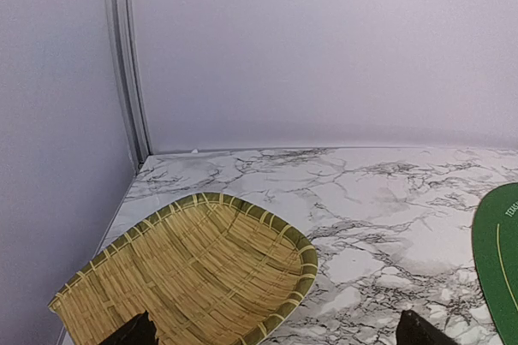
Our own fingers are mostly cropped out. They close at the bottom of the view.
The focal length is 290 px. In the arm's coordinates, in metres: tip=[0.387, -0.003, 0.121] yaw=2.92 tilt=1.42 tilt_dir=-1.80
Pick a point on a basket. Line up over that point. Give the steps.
Basket: at (218, 270)
Where the gripper would land: below the picture
Offset right in the picture ≈ -0.048 m
Offset up in the picture ≈ 0.118 m
Picture right, in the arm's axes = (cos(yaw), sin(yaw)) = (cos(2.92), sin(2.92)) = (-0.976, 0.220)
Picture up, in the arm's axes = (-sin(yaw), cos(yaw)) = (-0.220, -0.976)
Move = offset right × picture right + offset up × picture up = -0.048 × (-0.976, 0.220) + 0.118 × (-0.220, -0.976) = (0.021, -0.126) m
New position = tip + move = (0.387, -0.003) + (0.021, -0.126) = (0.408, -0.129) m
Distance to move = √(0.021² + (-0.126)²) = 0.128 m
Lined up before moving (within 0.02 m)? 0.128 ≥ 0.02, so no
